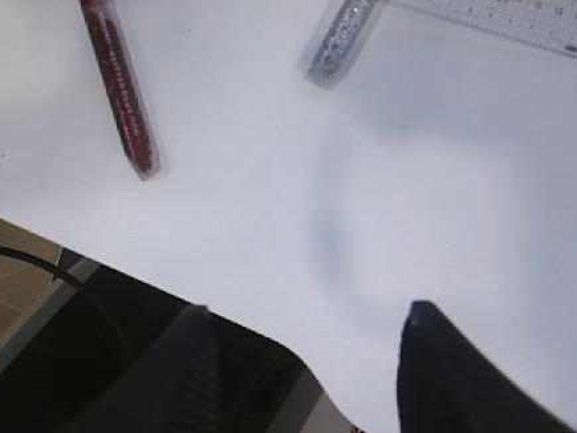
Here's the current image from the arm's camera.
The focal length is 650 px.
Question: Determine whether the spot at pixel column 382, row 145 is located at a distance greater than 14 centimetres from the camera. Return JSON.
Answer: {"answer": true}

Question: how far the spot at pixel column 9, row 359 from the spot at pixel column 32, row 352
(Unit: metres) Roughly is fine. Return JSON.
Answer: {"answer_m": 0.03}

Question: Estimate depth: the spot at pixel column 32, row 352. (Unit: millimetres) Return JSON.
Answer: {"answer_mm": 633}

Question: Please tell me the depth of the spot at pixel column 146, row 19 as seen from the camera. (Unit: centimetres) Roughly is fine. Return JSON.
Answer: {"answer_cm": 35}

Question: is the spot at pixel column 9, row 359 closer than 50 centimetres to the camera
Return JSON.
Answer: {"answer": false}

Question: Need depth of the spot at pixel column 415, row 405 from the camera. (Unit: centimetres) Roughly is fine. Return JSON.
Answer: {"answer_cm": 11}

